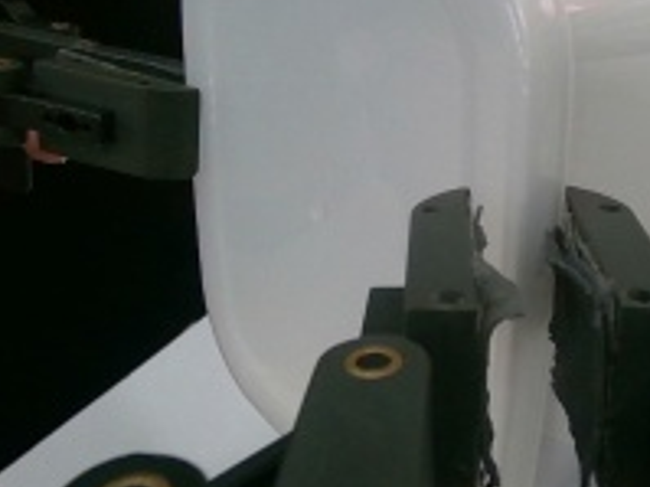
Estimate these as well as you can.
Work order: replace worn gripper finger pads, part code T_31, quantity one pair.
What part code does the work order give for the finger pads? T_31
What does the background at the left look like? Black, with a white area below
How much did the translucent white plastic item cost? Can't tell from the photo
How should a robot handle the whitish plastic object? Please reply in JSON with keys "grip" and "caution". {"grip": "pinch gently by the edge", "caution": "avoid squeezing hard, as thin plastic may bend"}
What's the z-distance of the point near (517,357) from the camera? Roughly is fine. Approximately 10 centimeters.
